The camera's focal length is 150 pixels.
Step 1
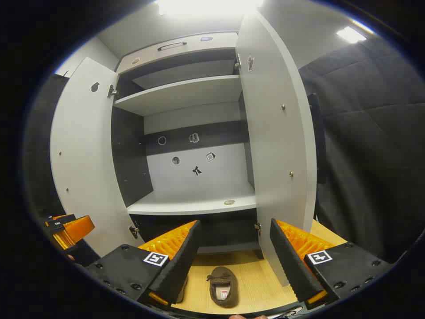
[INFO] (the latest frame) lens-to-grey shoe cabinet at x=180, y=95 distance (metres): 0.525
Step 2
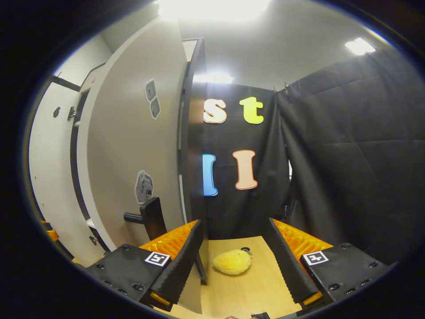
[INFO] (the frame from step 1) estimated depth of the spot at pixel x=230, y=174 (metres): 0.680
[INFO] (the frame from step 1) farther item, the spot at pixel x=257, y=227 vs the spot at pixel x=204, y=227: spot at pixel x=204, y=227
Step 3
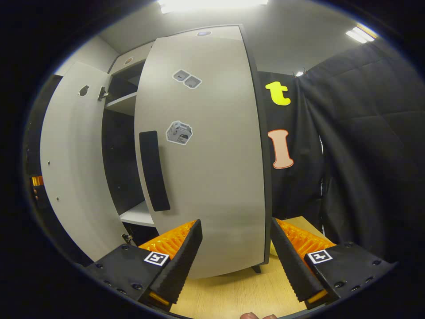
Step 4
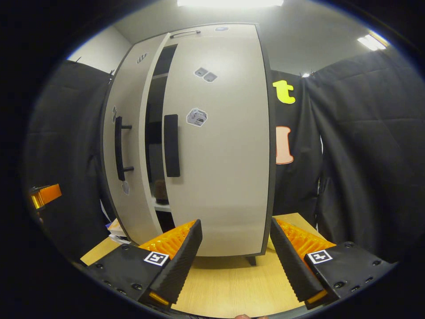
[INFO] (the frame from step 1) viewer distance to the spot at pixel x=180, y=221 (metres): 0.622
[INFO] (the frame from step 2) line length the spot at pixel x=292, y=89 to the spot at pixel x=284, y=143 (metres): 0.504
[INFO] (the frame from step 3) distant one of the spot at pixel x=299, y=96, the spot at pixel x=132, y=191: spot at pixel x=299, y=96
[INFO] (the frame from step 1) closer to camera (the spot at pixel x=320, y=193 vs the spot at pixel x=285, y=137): spot at pixel x=285, y=137
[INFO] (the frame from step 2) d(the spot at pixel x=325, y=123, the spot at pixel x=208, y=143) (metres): 0.726
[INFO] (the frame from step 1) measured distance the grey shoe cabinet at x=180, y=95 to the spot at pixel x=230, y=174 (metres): 0.469
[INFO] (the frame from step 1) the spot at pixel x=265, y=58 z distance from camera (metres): 0.157
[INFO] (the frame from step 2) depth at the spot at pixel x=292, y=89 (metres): 0.837
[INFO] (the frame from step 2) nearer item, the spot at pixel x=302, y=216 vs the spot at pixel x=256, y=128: spot at pixel x=302, y=216
